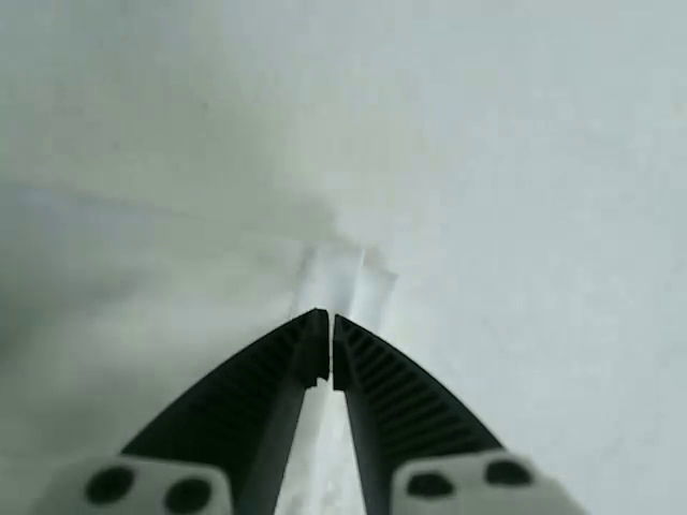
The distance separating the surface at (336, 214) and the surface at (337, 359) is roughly 6.7 cm.
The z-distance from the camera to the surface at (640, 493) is 19.3 cm.
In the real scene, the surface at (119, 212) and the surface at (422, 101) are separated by 11.5 cm, point to point.
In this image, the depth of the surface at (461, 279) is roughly 17.8 cm.
